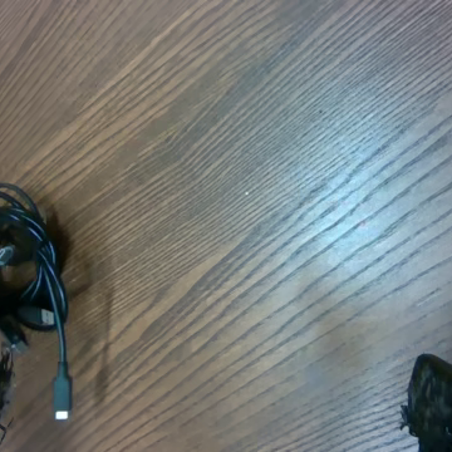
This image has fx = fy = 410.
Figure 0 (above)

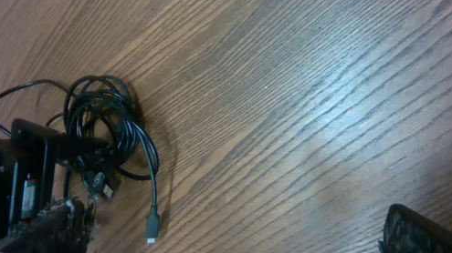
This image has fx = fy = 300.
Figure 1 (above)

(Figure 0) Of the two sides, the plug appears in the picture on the left.
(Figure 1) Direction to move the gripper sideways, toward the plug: left.
